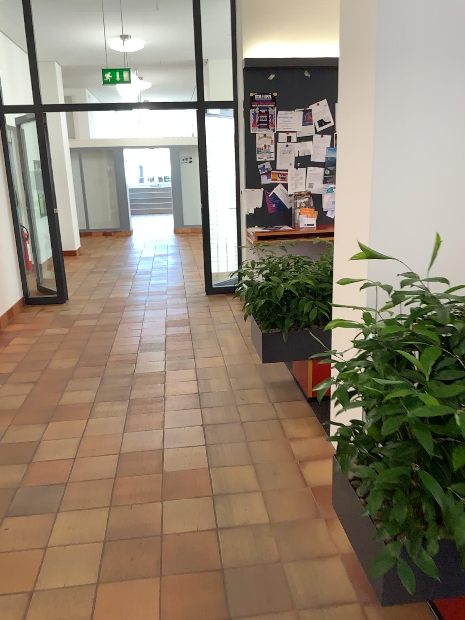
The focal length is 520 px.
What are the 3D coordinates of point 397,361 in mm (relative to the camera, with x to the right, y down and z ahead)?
(512, 178, 1601)

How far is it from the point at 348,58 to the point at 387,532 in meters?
1.93

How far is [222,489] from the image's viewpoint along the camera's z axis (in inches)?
105

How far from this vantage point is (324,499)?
258cm

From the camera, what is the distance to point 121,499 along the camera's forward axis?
2594 millimetres

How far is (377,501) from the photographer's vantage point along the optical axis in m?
1.53

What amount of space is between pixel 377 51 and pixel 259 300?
5.62 ft

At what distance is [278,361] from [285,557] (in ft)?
4.91

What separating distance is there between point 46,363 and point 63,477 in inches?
72.2

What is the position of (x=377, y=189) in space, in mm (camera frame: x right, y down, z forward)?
(636, -496, 2252)

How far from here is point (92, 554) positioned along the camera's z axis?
2227mm

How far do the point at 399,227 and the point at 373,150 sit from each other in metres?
0.36

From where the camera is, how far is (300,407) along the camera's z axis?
3492mm

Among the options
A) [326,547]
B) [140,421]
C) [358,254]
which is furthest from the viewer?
[140,421]

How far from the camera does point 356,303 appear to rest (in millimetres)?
1860

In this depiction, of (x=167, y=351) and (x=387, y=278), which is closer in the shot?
(x=387, y=278)

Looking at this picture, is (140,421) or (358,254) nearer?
(358,254)

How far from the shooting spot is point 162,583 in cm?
206

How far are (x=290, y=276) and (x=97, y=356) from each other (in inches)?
83.3

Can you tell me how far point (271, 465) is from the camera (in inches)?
113

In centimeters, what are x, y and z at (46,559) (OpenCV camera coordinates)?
(-79, 109, 221)

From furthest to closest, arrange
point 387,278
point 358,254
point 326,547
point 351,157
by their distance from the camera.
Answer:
point 351,157 → point 326,547 → point 387,278 → point 358,254

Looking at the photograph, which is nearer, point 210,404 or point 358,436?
point 358,436
